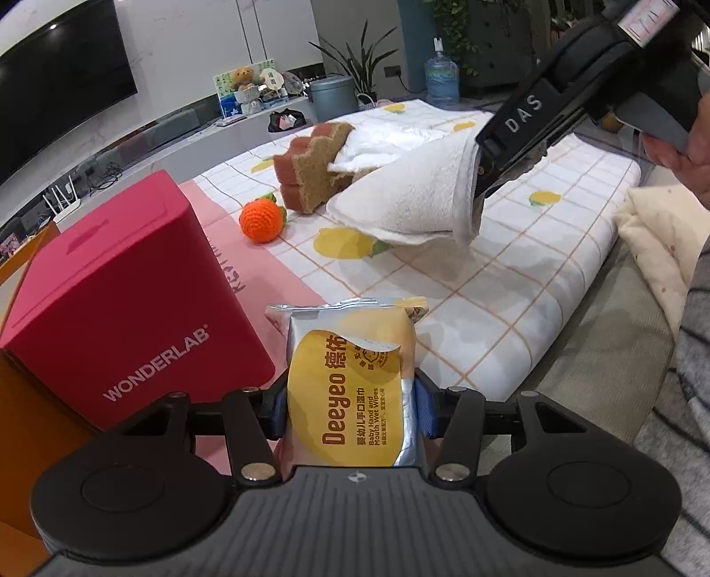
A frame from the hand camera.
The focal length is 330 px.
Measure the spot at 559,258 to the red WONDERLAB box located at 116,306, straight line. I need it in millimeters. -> The spot at 559,258 and the red WONDERLAB box located at 116,306 are 273 mm apart.
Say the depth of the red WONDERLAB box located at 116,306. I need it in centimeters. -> In this image, the depth of the red WONDERLAB box located at 116,306 is roughly 11.5 cm.
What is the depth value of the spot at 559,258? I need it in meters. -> Seen from the camera, the spot at 559,258 lies at a depth of 0.213 m.
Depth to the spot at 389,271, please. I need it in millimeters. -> Seen from the camera, the spot at 389,271 lies at a depth of 229 mm.
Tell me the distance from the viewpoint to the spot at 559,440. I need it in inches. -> The distance from the camera to the spot at 559,440 is 2.5 in.
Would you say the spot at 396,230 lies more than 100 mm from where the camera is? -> Yes.
